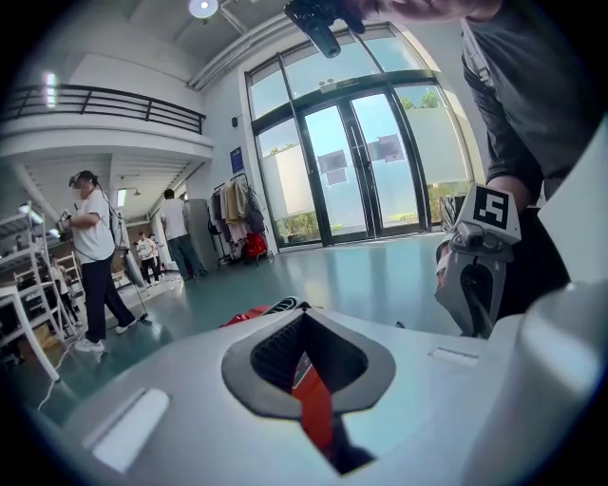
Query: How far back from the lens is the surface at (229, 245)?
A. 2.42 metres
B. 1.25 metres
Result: A
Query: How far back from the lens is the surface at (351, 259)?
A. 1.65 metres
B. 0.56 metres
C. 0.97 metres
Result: A
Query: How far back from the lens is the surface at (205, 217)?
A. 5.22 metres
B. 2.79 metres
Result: B
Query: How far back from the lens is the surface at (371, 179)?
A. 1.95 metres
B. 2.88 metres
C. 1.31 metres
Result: A
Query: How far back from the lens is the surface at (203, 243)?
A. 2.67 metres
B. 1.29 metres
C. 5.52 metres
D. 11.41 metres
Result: A
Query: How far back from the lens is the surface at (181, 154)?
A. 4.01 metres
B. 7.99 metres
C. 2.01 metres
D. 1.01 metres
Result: C
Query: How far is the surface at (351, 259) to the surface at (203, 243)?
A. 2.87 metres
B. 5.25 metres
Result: A
